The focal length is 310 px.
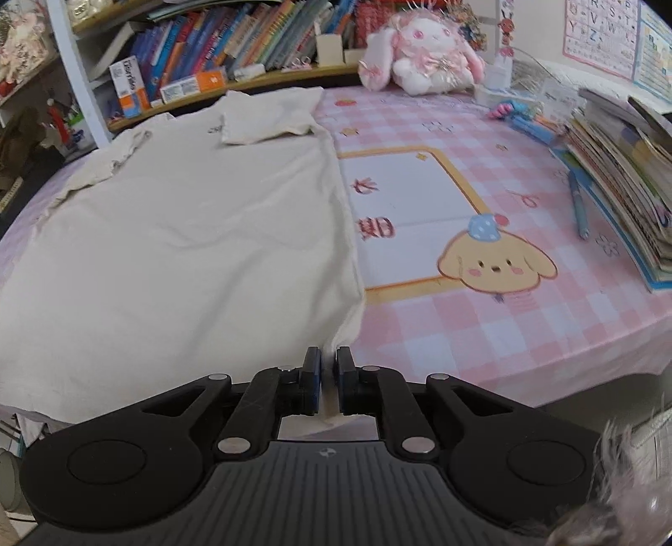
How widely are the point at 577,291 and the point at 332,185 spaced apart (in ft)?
0.79

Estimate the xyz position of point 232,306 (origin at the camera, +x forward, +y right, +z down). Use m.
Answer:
(0.214, -0.065, 0.019)

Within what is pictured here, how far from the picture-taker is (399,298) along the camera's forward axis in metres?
0.20

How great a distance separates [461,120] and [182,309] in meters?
0.45

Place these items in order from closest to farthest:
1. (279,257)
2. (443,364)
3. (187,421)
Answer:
(187,421) → (443,364) → (279,257)

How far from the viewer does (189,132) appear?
0.47m

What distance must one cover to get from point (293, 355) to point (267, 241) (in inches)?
4.19

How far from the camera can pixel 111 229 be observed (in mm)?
308

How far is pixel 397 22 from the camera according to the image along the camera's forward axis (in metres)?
0.42

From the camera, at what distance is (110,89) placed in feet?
1.84

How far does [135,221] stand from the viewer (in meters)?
0.31

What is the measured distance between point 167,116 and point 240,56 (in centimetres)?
21.1

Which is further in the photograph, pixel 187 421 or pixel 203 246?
pixel 203 246

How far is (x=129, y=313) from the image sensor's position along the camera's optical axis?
221 millimetres

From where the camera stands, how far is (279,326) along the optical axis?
0.20m

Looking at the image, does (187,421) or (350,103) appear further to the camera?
(350,103)

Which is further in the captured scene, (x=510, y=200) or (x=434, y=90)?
(x=434, y=90)

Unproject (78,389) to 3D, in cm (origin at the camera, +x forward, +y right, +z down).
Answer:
(17.8, -19.2, 8.6)

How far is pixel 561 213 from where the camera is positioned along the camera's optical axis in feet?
0.81

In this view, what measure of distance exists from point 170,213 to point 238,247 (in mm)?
120

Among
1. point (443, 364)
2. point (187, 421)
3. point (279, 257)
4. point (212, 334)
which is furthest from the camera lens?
point (279, 257)

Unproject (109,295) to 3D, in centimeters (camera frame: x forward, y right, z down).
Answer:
(23.8, -19.7, 1.4)

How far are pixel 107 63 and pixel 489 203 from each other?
80.4 cm
